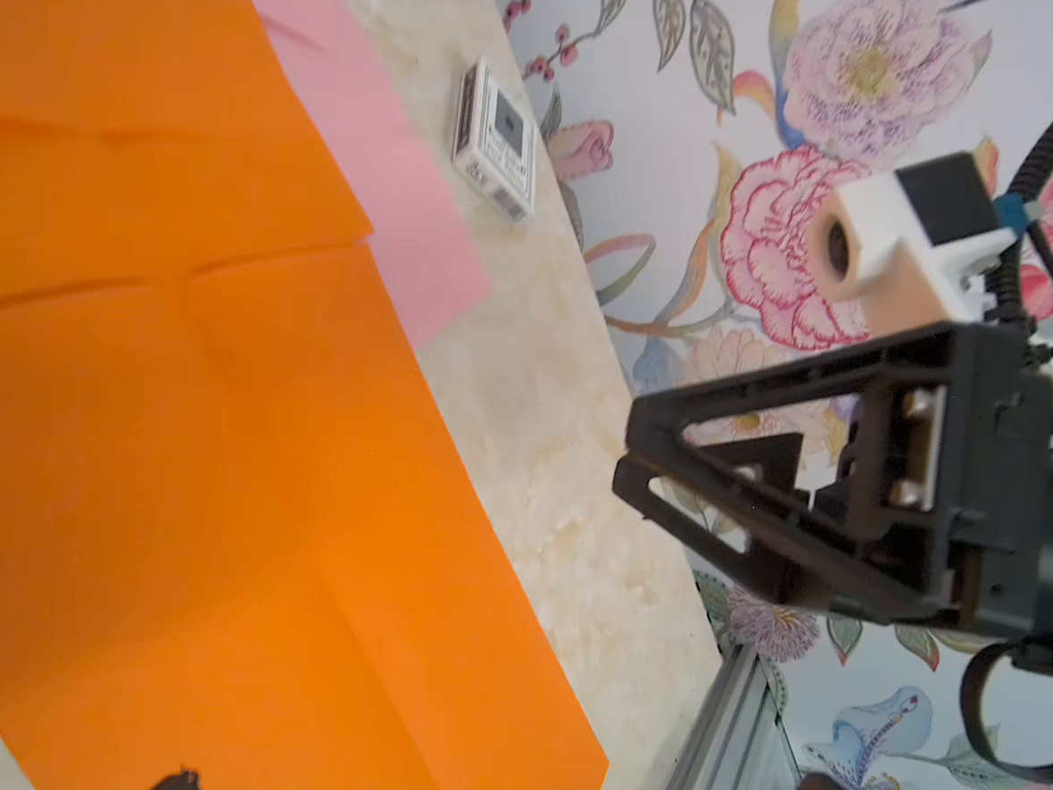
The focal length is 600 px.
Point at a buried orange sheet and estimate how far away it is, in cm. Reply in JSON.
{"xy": [153, 490], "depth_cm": 19.6}
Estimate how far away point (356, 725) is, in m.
0.231
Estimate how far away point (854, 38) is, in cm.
44.7
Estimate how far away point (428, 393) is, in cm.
31.3
